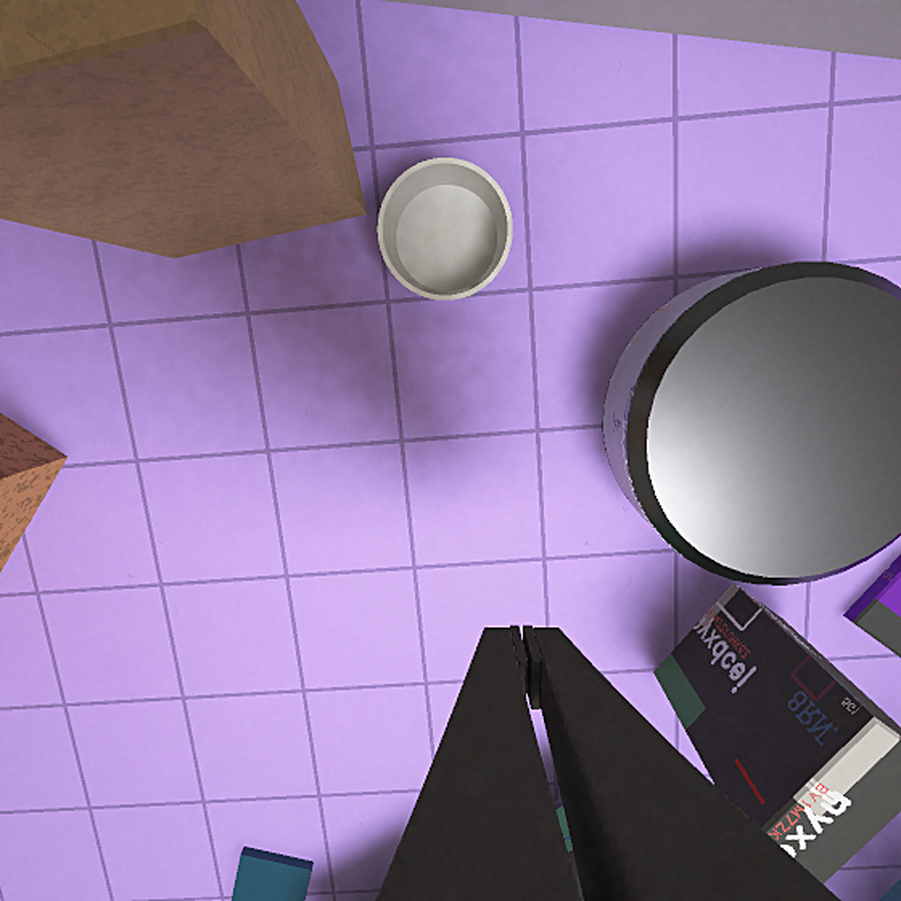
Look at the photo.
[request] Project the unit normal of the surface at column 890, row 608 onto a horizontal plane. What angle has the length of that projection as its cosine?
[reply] Approximately 90 deg.
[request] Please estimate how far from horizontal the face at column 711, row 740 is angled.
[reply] Approximately 90 deg.
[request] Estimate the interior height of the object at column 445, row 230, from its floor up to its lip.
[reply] Approximately 16mm.
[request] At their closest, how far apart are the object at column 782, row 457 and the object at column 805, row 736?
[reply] Approximately 13mm.
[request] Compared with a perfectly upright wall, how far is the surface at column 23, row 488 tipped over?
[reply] Approximately 0 deg.
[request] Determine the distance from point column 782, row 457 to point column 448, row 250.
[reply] Approximately 107mm.
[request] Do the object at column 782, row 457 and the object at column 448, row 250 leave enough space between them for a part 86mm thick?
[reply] Nope.
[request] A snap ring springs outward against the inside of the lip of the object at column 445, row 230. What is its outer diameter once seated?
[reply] Approximately 33mm.
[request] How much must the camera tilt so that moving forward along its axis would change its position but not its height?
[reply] Approximately 78 deg.
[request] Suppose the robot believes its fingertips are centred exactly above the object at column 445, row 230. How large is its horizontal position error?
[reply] Approximately 93mm.
